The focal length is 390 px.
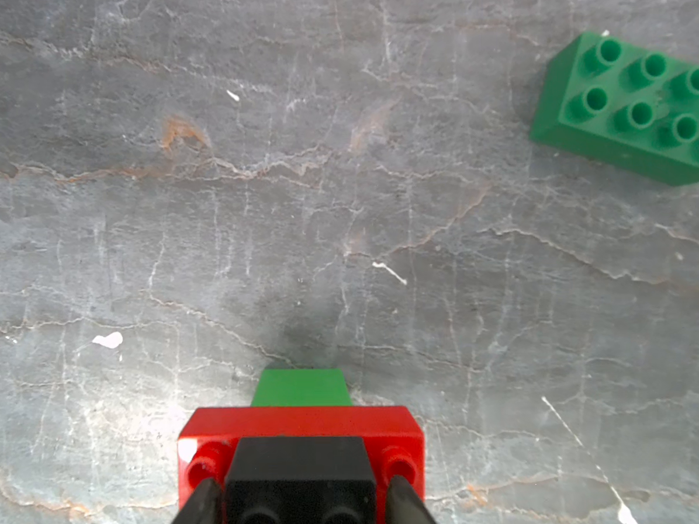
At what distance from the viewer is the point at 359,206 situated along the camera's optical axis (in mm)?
160

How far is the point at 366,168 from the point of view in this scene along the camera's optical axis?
0.527 feet

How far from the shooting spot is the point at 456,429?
16.4 cm

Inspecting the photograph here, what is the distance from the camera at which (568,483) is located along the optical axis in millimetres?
169

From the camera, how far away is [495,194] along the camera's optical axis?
0.17m

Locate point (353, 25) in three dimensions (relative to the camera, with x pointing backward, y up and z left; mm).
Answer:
(-161, 88, -1)

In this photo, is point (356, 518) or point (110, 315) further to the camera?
point (110, 315)

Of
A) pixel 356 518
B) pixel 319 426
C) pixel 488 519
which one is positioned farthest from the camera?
pixel 488 519

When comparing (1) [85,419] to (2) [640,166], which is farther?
(2) [640,166]

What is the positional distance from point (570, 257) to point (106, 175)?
189 mm

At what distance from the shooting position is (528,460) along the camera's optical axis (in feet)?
0.55

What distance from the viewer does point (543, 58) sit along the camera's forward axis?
0.17m

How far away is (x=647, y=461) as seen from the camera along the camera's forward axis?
0.566 ft

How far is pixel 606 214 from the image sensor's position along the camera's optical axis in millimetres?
172

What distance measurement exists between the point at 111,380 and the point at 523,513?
17.4 centimetres

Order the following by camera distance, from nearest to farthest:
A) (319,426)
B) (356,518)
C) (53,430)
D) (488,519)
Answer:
1. (356,518)
2. (319,426)
3. (53,430)
4. (488,519)

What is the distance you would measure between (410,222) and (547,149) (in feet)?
0.20

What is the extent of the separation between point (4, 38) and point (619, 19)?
9.73 inches

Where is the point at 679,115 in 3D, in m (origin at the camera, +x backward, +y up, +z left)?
(-0.149, 0.046, -0.110)

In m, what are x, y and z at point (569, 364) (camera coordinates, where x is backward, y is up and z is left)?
(-0.169, -0.039, -0.087)

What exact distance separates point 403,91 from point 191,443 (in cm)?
14.1

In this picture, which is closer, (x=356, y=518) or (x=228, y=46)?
(x=356, y=518)

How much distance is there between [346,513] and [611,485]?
0.14 m
